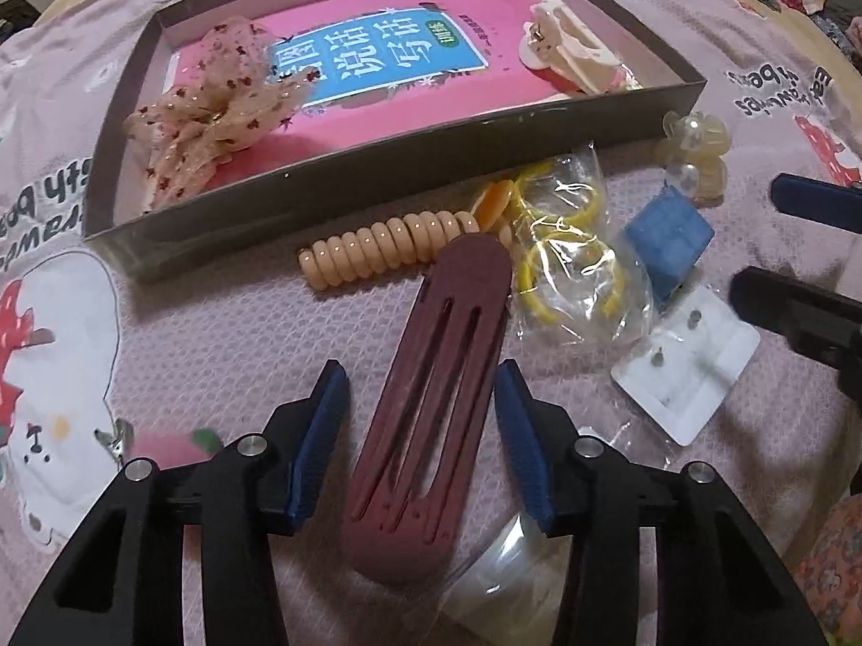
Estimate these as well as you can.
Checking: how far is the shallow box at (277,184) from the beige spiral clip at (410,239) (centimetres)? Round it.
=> 5cm.
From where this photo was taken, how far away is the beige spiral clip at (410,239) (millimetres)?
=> 136mm.
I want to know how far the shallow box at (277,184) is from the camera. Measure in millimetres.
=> 124mm.
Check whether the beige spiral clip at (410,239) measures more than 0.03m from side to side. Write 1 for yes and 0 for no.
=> 0
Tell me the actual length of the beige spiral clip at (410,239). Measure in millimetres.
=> 63mm.
